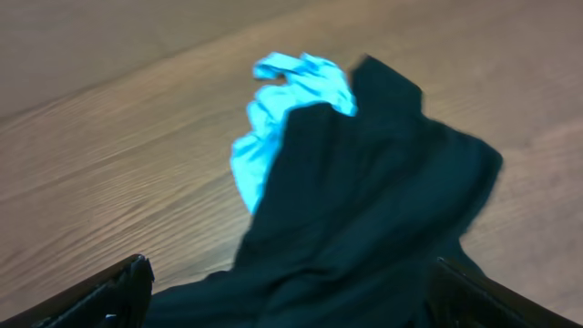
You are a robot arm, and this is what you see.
- Tool tip moves 19 inches along its heading. Still short of the black cloth at pixel column 381, row 180 afterwards?
- No
- Exercise: find the lateral displacement from the fingertips to the black cloth at pixel column 381, row 180.
- 4.4 inches right.
